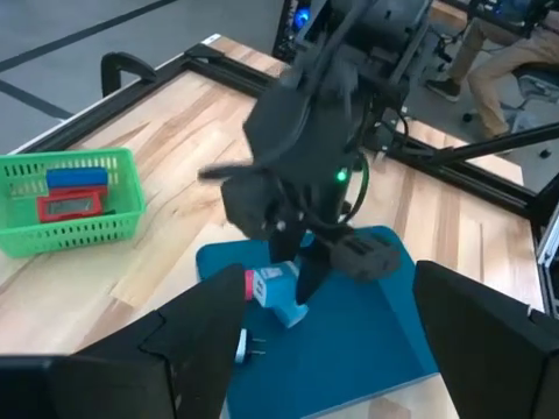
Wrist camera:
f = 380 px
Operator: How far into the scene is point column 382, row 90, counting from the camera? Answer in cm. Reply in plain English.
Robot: Close to 26.7 centimeters.
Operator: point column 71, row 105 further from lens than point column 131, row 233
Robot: Yes.
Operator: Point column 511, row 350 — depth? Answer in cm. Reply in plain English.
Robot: Somewhere near 6.2 centimeters.
